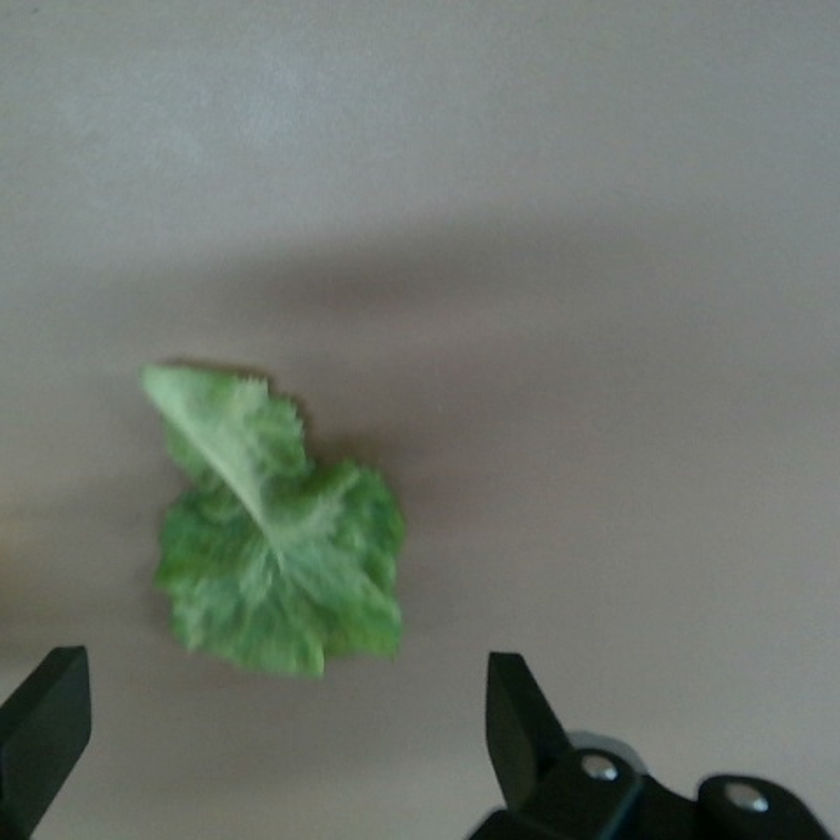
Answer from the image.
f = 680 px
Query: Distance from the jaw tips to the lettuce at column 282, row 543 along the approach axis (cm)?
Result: 14 centimeters
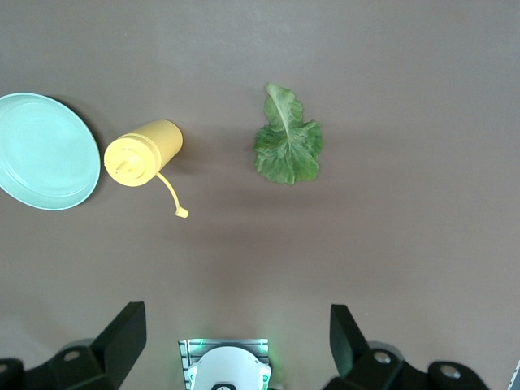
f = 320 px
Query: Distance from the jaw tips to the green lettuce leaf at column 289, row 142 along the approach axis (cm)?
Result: 37 centimeters
